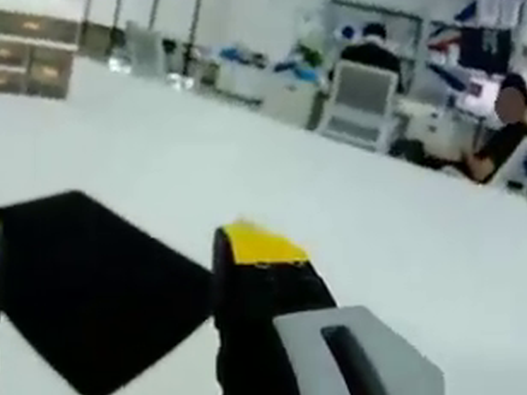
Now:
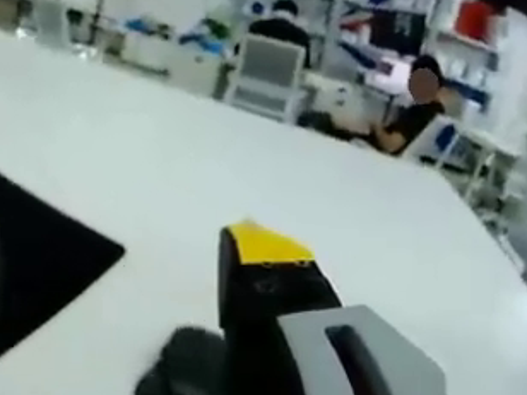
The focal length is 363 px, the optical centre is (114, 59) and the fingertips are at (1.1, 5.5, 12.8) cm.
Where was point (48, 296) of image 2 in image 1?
[162, 335]
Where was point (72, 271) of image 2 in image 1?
[185, 309]
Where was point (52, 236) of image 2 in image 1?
[167, 276]
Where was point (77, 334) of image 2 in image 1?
[187, 370]
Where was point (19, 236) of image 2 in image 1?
[135, 275]
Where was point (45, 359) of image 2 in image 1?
out of view
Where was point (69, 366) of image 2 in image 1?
out of view
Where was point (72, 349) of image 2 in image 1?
[181, 385]
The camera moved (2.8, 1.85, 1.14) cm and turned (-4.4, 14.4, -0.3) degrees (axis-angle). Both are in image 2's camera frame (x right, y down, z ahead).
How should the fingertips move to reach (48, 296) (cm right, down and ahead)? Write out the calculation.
Same point in image 1: (162, 335)
Lens distortion: too large to triangulate
Depth ≈ 24.1 cm
Right of the camera ≈ -5.2 cm
Down from the camera ≈ 19.0 cm
Offset = (right, down, depth) - fingertips = (-5.2, 19.0, 24.1) - (1.1, 5.5, 12.8) = (-6.3, 13.5, 11.3) cm
Would the fingertips close on that exact spot? no
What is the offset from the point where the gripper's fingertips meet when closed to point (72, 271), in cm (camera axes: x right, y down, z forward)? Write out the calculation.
Same point in image 1: (185, 309)
Lens distortion: too large to triangulate
Depth ≈ 27.8 cm
Right of the camera ≈ -3.7 cm
Down from the camera ≈ 18.6 cm
Offset = (right, down, depth) - fingertips = (-3.7, 18.6, 27.8) - (1.1, 5.5, 12.8) = (-4.8, 13.1, 15.0) cm
Would the fingertips close on that exact spot? no
